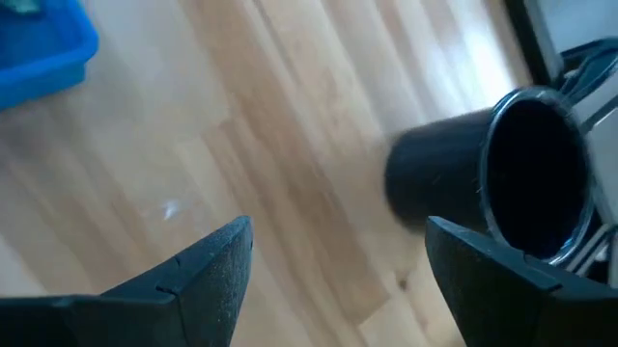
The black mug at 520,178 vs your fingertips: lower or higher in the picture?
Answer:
higher
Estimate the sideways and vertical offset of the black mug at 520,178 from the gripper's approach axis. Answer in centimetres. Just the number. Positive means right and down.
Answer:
+13.5, +2.4
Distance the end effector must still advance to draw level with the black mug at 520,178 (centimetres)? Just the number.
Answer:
11.1
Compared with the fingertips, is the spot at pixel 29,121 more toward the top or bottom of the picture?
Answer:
top
